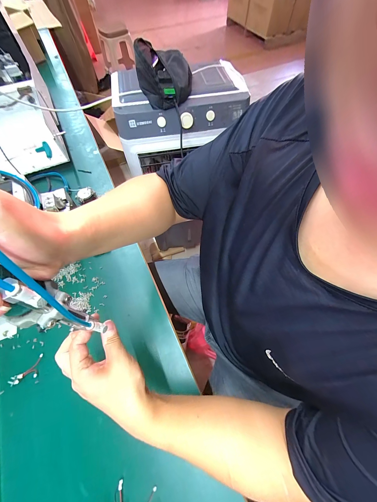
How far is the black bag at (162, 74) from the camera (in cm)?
57.1
